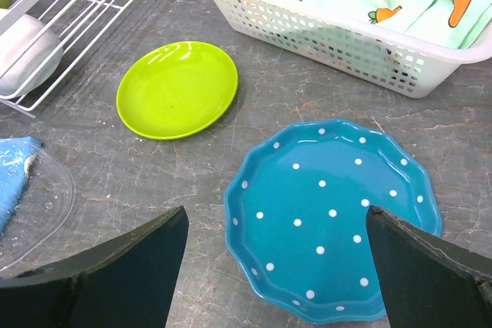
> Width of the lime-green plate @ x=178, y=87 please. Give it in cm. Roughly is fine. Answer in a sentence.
The span of the lime-green plate @ x=178, y=87 from edge to edge is 15 centimeters.
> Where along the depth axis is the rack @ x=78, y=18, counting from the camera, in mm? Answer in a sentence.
From the viewpoint of this photo, the rack @ x=78, y=18 is 486 millimeters away.
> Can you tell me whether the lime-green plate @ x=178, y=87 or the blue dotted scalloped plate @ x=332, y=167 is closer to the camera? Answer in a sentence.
Between the lime-green plate @ x=178, y=87 and the blue dotted scalloped plate @ x=332, y=167, the one more in the foreground is the blue dotted scalloped plate.
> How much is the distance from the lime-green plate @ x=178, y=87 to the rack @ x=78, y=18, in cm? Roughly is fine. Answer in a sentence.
A string stretched from the lime-green plate @ x=178, y=87 to the rack @ x=78, y=18 would measure 24 centimeters.
